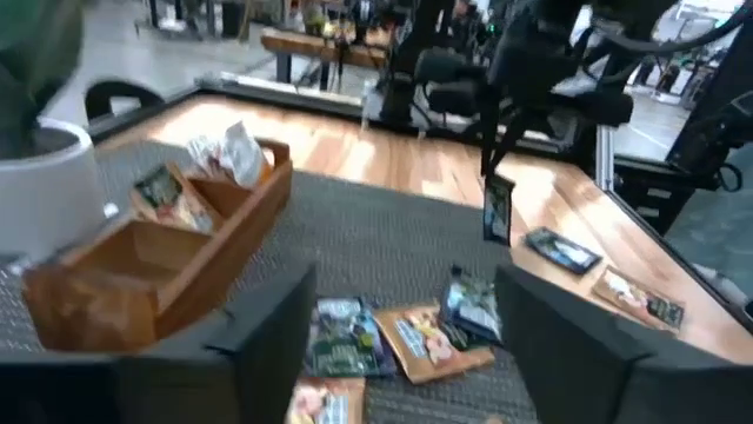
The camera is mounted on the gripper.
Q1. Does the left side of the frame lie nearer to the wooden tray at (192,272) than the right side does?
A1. yes

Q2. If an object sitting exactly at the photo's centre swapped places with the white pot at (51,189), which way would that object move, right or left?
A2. left

